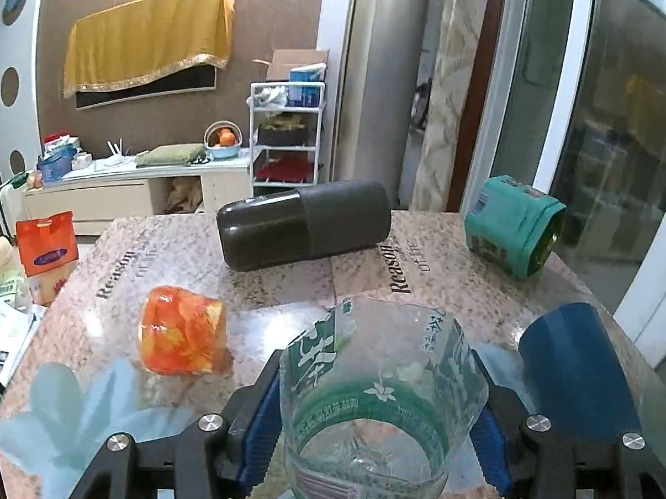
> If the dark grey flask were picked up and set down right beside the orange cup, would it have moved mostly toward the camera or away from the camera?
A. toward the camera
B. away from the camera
A
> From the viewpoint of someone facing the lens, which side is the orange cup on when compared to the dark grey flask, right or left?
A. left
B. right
B
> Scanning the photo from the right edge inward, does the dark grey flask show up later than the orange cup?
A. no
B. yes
A
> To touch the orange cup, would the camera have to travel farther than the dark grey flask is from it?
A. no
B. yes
A
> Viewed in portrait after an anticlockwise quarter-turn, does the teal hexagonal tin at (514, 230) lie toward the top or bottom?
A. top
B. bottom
A
